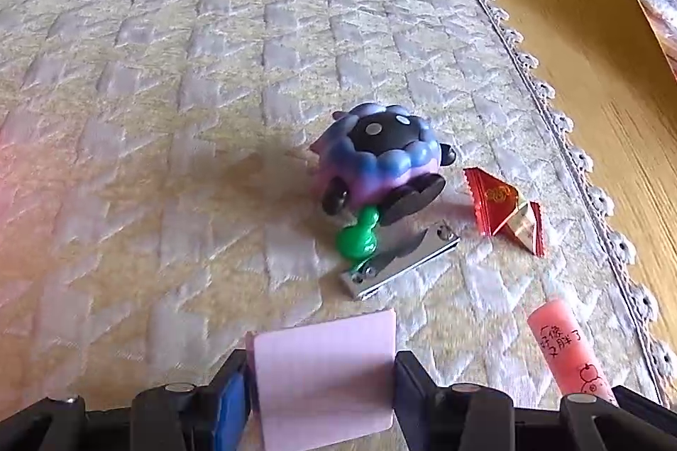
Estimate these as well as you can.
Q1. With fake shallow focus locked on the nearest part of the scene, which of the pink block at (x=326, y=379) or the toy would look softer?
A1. The toy.

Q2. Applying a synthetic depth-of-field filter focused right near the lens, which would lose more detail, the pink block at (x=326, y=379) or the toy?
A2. The toy.

